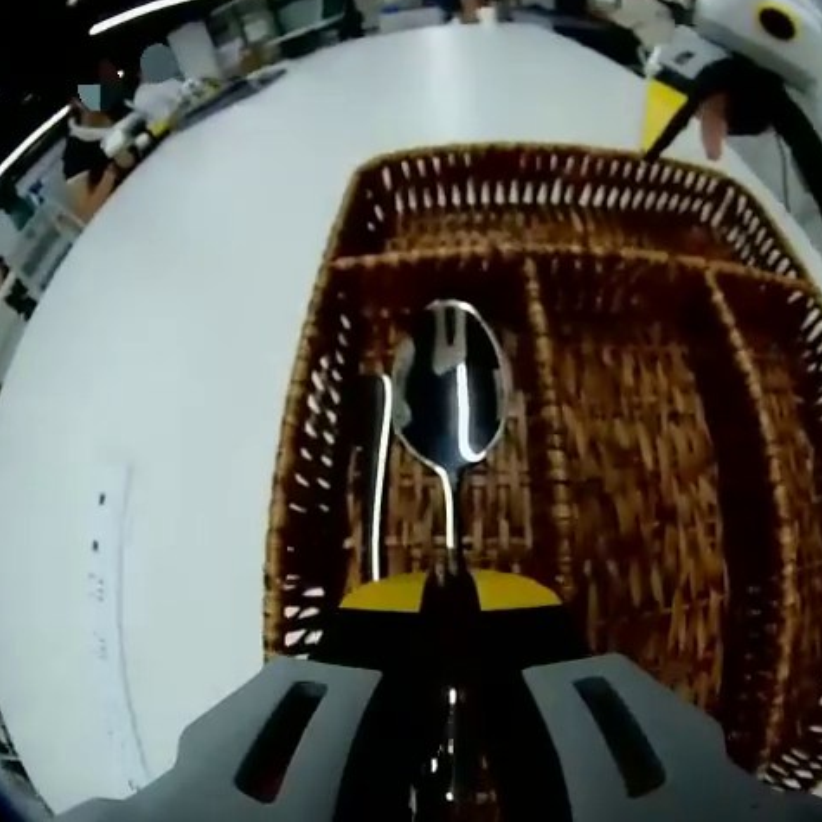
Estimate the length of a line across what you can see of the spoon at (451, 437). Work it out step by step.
Actual size ≈ 3.7 cm
Edge pixels: (400, 437), (499, 437)
Apparent size = 499 - 400 = 99 px
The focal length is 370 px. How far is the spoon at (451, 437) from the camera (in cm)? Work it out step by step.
Depth = focal length * actual size / apparent size = 370 * 3.7 / 99 = 13.8 cm
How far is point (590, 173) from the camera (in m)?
0.167
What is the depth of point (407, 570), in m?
0.128
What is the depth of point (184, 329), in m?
0.204
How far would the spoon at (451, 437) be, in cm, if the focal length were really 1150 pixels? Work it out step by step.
Depth = focal length * actual size / apparent size = 1150 * 3.7 / 99 = 43.0 cm
